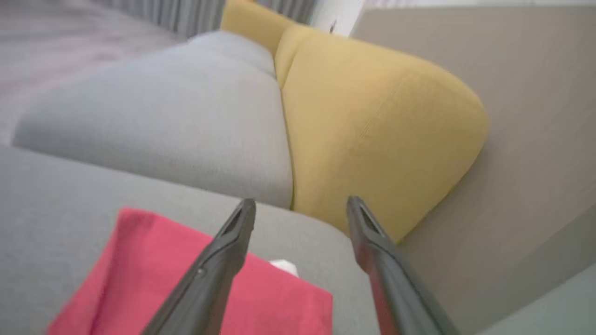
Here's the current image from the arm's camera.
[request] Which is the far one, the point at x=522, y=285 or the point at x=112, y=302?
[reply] the point at x=522, y=285
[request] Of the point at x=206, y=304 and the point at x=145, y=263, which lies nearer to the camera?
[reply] the point at x=206, y=304
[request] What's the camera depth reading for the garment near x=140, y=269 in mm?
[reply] 166 mm
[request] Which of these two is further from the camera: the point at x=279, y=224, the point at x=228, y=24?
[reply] the point at x=228, y=24
